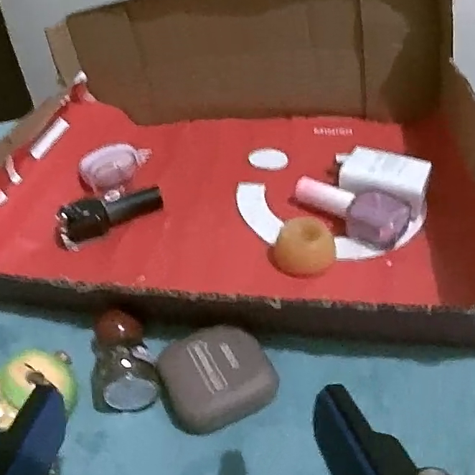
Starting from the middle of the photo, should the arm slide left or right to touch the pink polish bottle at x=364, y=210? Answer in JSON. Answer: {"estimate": "right"}
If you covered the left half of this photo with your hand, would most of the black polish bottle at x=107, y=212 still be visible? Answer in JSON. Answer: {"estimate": "no"}
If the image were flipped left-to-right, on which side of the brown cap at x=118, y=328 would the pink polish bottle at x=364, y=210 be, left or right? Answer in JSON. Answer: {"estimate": "left"}
